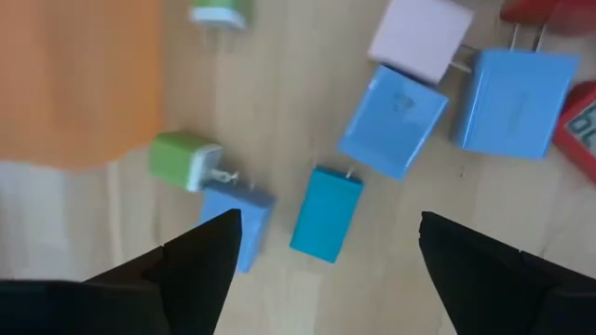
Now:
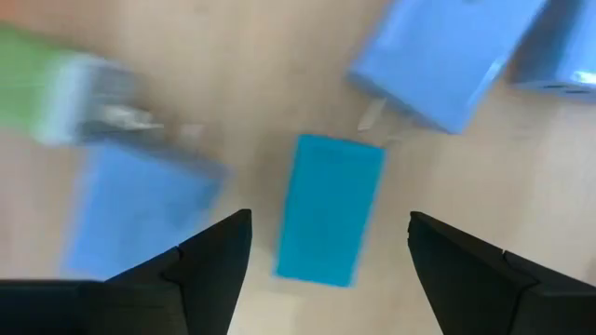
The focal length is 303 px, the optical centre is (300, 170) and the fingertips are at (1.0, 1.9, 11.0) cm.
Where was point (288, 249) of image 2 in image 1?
[300, 234]
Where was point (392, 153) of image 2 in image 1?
[368, 187]
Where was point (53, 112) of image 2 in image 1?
[190, 176]
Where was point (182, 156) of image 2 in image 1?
[248, 193]
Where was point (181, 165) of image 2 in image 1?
[249, 199]
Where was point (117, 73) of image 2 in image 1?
[218, 150]
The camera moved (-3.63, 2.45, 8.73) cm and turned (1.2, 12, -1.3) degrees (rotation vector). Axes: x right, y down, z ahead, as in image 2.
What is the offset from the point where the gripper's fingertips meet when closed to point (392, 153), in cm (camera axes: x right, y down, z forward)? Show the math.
Match in image 1: (368, 187)
Lens distortion: small
Without the rotation = (368, 187) rotated by (-1.2, -12, 1.3) degrees = (303, 194)
Shift in x = 303 - 392 = -89 px
Pixels from centre = 303 - 300 = 3 px
Depth = (focal length * move right - pixels from centre * move ahead) / shift = (303 * (-3.63) - 3 * 8.73) / (-89) = (-1099.89 - 26.19) / (-89) = -1126.08 / (-89) = 12.7 cm
Right of the camera = (x - centre x) * depth / focal length = (392 - 300) * 12.7 / 303 = 3.9 cm
Down from the camera = (y - centre y) * depth / focal length = (153 - 170) * 12.7 / 303 = -0.7 cm
Offset = (right, down, depth) - fingertips = (3.9, -0.7, 12.7) - (1.0, 1.9, 11.0) = (2.9, -2.6, 1.7) cm
Between the fingers? no
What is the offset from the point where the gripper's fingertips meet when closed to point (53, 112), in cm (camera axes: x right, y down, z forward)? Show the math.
Match in image 1: (190, 176)
Lens distortion: small
Without the rotation = (190, 176) rotated by (-1.2, -12, 1.3) degrees = (111, 180)
Shift in y = 180 - 112 = 68 px
Pixels from centre = 180 - 170 = 10 px
Depth = (focal length * move down - pixels from centre * move ahead) / shift = (303 * 2.45 - 10 * 8.73) / 68 = (742.35 - 87.3) / 68 = 655.05 / 68 = 9.6 cm
Right of the camera ~ -8.0 cm
Down from the camera ~ -1.9 cm
Offset = (right, down, depth) - fingertips = (-8.0, -1.9, 9.6) - (1.0, 1.9, 11.0) = (-9.0, -3.8, -1.4) cm
Between the fingers? no
